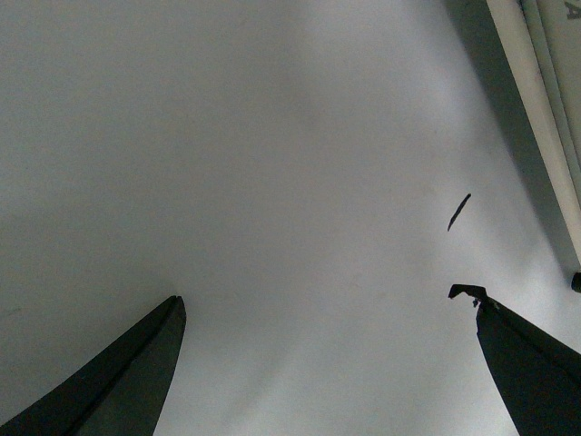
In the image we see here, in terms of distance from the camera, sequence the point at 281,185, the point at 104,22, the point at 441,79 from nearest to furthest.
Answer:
the point at 104,22 < the point at 281,185 < the point at 441,79

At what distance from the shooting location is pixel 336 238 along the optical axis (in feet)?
0.426

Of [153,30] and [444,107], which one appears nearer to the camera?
[153,30]

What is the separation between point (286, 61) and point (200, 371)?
95 mm

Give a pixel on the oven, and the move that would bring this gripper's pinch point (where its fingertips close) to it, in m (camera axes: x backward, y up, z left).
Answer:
(545, 119), offset (-0.035, 0.061, -0.089)

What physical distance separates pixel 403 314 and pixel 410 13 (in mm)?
123

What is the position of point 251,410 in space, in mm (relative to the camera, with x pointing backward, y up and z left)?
(-120, -62, 13)

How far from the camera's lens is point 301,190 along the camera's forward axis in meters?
0.117

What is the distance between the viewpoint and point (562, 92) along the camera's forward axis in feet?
0.419

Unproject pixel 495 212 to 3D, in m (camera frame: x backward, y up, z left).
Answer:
(-0.198, 0.006, -0.113)

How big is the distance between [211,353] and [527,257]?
0.732 feet

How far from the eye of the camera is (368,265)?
143 mm

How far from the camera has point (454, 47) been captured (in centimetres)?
15.2

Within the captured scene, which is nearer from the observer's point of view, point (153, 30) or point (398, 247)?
point (153, 30)

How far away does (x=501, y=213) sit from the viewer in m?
0.203

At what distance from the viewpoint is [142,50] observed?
0.276 ft

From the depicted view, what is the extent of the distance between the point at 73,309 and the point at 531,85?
0.159m

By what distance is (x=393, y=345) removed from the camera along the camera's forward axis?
0.162 meters
